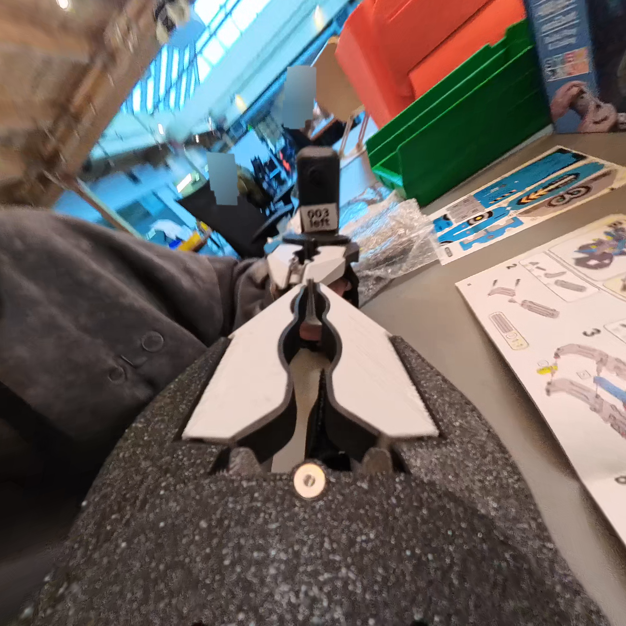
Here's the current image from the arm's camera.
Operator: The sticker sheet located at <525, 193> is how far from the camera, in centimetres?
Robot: About 29.9 cm
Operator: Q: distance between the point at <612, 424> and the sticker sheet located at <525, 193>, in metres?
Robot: About 0.275 m
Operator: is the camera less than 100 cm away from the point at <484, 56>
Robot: Yes
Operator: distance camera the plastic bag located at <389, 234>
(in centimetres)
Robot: About 32.9 cm
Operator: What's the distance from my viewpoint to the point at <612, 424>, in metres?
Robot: About 0.126 m
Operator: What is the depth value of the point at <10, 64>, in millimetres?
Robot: About 3036 mm
